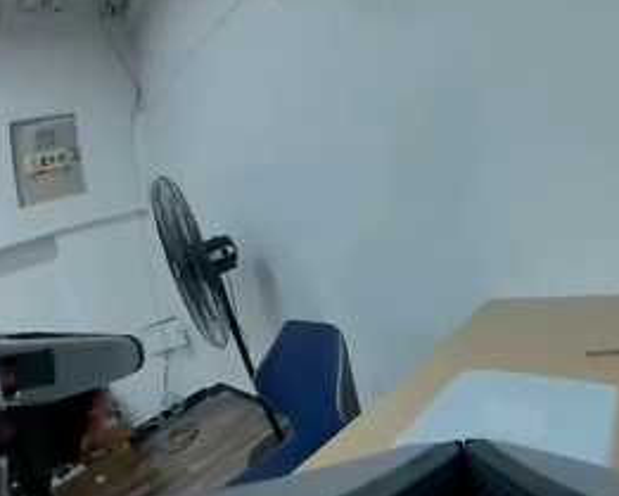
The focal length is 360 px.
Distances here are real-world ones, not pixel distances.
- Calculate the distance from pixel (243, 255) to pixel (451, 402).
- 158.3 centimeters.
- Which is farther from the spot the photo was taken from, pixel (247, 233) or pixel (539, 345)?
- Pixel (247, 233).
- What is the depth value of pixel (473, 236)?
- 88.9 centimeters.
- What's the as-the-crow-flies distance from pixel (247, 233) to pixel (473, 236)?
- 117.8 centimeters.
- I'd like to know the distance between pixel (591, 183) and pixel (271, 32).
- 128.4 centimeters.
- i need the depth for pixel (591, 183)
- 61.3 centimeters.
- Would you say pixel (451, 402) or pixel (243, 255) is farther from the camera?
- Pixel (243, 255).
- How much distance separates the camera from pixel (271, 32)?
- 137.0 centimeters.
